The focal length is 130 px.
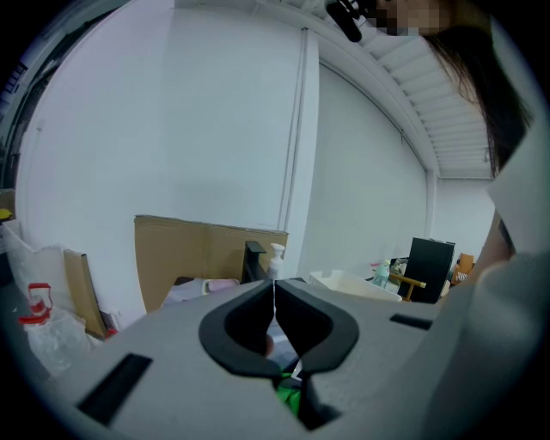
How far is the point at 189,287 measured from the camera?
348 millimetres

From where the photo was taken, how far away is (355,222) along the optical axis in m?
1.02

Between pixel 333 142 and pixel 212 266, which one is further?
pixel 333 142

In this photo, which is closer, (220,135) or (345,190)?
(220,135)

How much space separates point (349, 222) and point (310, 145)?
0.74 m

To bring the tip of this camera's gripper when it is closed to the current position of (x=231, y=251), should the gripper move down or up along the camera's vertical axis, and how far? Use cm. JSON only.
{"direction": "down", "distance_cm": 7.3}

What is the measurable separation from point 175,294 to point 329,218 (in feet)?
3.09

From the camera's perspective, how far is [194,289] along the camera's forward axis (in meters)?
0.35

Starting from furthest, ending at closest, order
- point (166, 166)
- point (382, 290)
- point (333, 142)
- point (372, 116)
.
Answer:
point (372, 116), point (333, 142), point (382, 290), point (166, 166)

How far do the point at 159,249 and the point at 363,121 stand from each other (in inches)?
73.17

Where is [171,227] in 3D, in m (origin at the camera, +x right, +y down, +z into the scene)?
(-0.365, 0.034, 0.393)

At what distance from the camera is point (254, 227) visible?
0.52 m

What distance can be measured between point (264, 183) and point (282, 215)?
154mm

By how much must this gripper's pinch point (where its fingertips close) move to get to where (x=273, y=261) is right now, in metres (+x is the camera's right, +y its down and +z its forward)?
(-0.007, 0.089, 0.296)

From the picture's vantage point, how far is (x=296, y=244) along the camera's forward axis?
1.857 feet

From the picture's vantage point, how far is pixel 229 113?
438 millimetres

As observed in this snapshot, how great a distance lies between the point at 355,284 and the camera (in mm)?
559

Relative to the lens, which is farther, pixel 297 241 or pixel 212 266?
pixel 297 241

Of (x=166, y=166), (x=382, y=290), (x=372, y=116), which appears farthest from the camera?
(x=372, y=116)

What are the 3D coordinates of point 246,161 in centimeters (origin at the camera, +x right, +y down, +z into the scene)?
(-10.9, -22.3, 48.6)

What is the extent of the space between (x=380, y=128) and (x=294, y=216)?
68.08 inches

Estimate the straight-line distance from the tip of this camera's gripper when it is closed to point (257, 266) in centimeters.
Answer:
27.4

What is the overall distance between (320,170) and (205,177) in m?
0.71

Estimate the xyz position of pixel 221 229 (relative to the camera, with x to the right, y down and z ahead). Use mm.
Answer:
(-190, 41, 451)

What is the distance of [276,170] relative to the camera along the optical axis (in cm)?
53.2

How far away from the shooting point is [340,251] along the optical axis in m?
0.98

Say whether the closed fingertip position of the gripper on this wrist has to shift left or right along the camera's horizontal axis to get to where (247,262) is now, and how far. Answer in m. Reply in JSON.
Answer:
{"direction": "left", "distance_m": 0.090}
